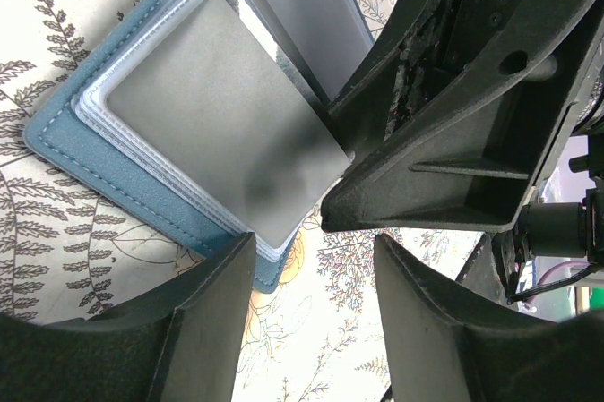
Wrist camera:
If air were blown at the grey leaf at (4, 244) from the photo's middle outward, which way would the grey leaf be pushed, right or left?
Left
If the gripper moved sideways into the grey leaf, which side of the gripper, left or right, would trail behind the contact, as the camera sees it?
Right
